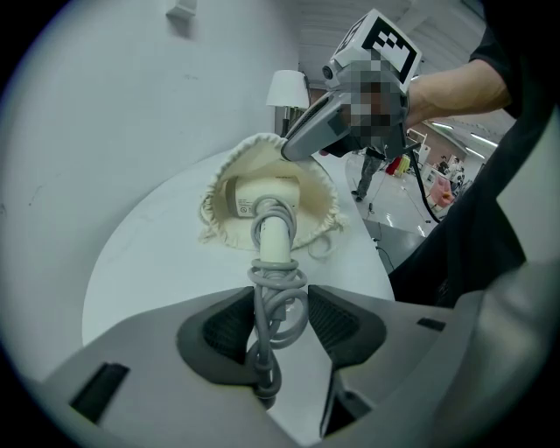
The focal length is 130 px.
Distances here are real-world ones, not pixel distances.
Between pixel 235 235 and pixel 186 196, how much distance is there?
0.642 ft

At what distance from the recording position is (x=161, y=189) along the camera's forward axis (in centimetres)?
29.3

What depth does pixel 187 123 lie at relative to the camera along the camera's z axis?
325 mm

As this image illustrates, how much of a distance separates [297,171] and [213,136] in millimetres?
507

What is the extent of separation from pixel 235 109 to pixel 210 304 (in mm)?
783

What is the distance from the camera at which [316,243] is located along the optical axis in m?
0.200

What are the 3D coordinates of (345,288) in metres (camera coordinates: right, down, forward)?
(0.087, 0.086, 0.155)

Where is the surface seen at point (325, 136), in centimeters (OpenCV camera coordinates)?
(5.0, -9.4, 12.3)

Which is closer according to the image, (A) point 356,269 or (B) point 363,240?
(A) point 356,269

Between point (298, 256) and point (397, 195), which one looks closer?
point (298, 256)

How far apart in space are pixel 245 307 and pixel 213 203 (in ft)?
0.468

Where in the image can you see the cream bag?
(319,197)

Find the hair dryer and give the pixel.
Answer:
(268, 206)

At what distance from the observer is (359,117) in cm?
9.4

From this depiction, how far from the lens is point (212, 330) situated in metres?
0.046

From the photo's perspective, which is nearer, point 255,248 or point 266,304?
point 266,304

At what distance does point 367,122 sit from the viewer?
0.314ft

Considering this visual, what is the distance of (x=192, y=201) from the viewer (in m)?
0.264

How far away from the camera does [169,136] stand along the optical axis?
285 mm
